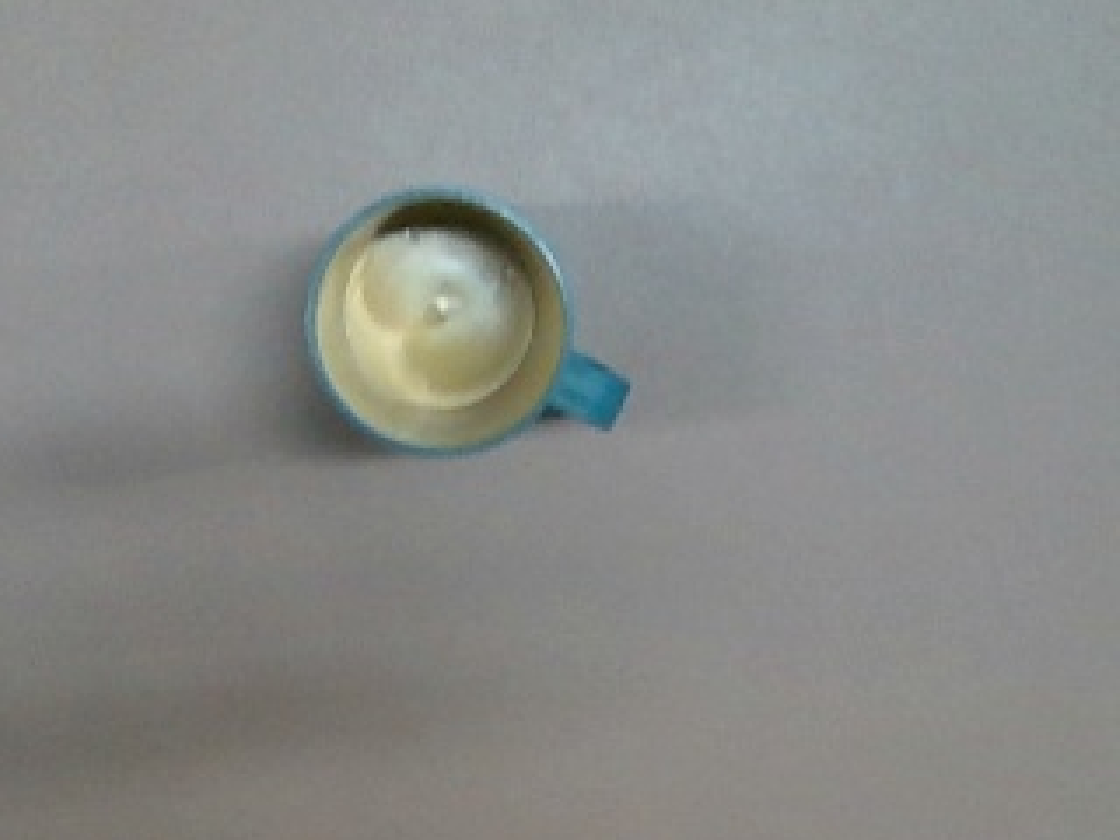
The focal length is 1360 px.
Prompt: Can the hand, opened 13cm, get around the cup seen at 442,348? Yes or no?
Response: Yes.

